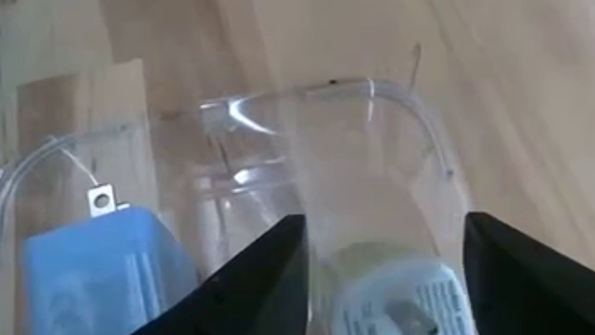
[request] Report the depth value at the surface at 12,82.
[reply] approx. 0.201 metres
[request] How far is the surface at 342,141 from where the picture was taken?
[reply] approx. 0.182 metres
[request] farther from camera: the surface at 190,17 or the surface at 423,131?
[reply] the surface at 190,17
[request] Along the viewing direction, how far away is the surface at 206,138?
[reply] approx. 0.186 metres
